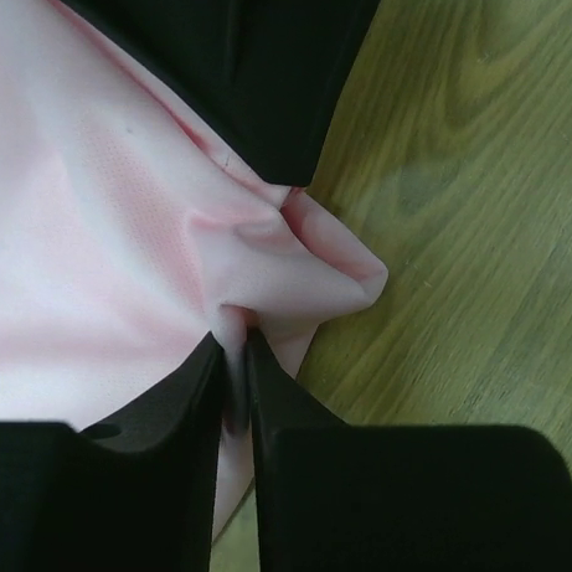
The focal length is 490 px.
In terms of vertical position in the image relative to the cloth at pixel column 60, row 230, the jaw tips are further down.
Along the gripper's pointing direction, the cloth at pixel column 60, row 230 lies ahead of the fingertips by 0.043 m.
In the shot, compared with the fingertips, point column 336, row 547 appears lower.
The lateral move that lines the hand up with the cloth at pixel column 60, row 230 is 0.063 m left.
